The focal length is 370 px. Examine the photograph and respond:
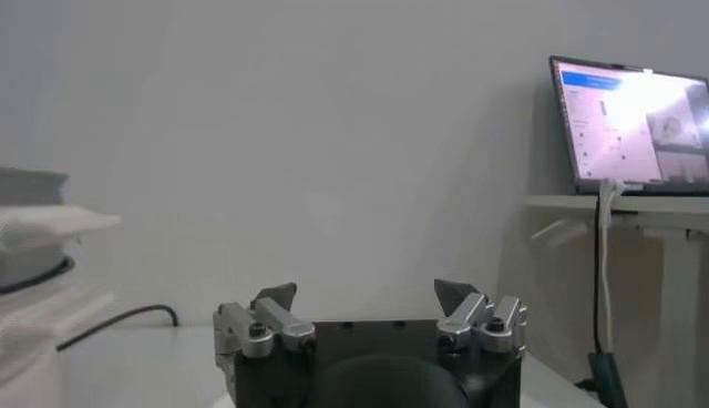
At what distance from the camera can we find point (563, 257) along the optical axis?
2.239ft

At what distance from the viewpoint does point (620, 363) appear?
696mm

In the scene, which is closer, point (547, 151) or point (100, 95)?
point (100, 95)

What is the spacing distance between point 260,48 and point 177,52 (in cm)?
12.4

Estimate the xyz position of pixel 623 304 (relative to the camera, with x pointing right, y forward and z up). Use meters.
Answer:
(0.511, 0.693, -0.180)

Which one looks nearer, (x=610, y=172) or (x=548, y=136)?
(x=610, y=172)

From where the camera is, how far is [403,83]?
24.31 inches

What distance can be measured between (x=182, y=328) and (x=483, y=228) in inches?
20.61

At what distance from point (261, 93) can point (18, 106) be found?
338 mm

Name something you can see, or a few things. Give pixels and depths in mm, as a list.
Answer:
- laptop (630,122): 646 mm

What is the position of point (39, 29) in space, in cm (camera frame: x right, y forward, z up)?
(-45.1, 51.4, 25.7)

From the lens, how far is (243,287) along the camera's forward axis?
58.0cm

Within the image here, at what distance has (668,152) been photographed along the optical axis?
0.649 metres

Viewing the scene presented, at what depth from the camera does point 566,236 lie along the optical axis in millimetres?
579

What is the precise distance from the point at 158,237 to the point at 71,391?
23.3 centimetres

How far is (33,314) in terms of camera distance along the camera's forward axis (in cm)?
21.7

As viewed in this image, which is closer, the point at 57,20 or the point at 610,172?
the point at 57,20

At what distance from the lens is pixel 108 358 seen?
447 mm
